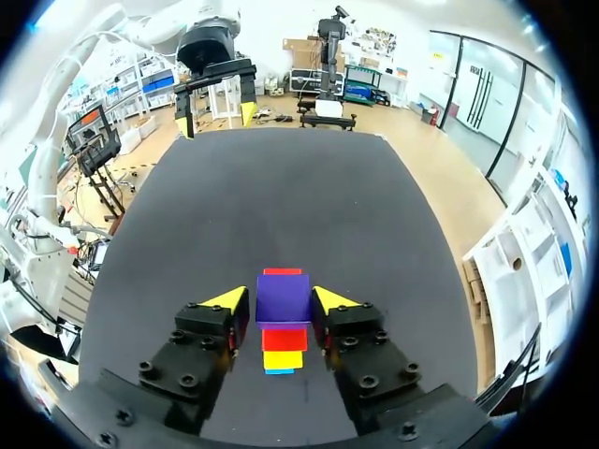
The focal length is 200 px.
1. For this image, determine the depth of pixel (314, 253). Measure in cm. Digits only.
28.8
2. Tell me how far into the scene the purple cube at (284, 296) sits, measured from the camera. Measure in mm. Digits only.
98
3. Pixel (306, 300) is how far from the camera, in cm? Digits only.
9.8
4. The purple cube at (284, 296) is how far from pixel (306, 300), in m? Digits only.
0.012
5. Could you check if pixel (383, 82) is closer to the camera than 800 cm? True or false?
true
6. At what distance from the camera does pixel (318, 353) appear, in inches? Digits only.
7.7
